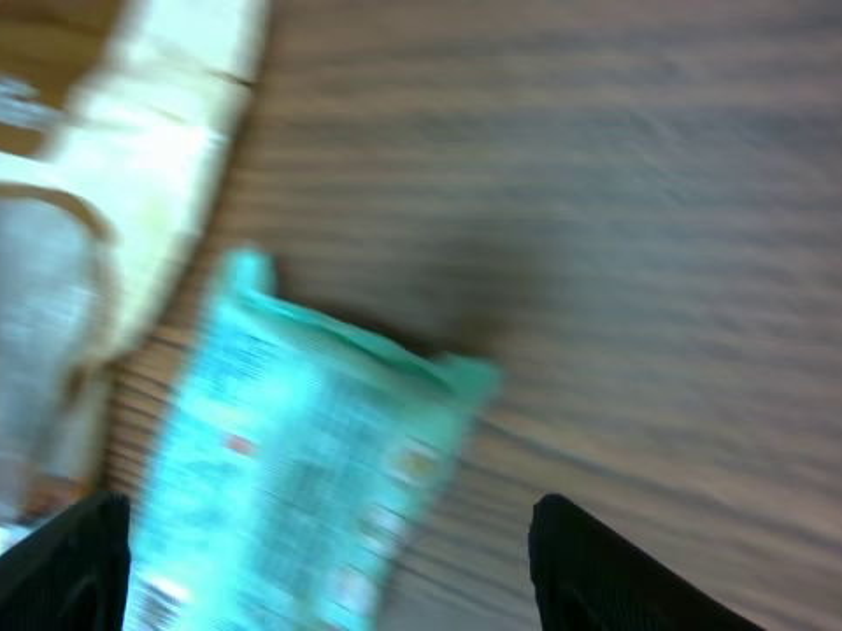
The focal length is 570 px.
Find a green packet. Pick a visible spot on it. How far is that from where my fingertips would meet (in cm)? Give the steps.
Where the fingertips would meet: pixel (342, 522), depth ≈ 9.5 cm
Green packet: pixel (320, 421), depth ≈ 14.3 cm
Forward = object depth - fingertip depth = 14.3 - 9.5 = 4.8 cm
Right of the fingertips ≈ -0.6 cm
Down from the fingertips ≈ -0.8 cm
Total distance = sqrt(forward^2 + right^2 + down^2) = sqrt(4.8^2 + (-0.6)^2 + (-0.8)^2) = 4.9 cm
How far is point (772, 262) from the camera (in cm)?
14.3
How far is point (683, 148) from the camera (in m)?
0.149
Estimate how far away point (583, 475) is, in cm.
15.4
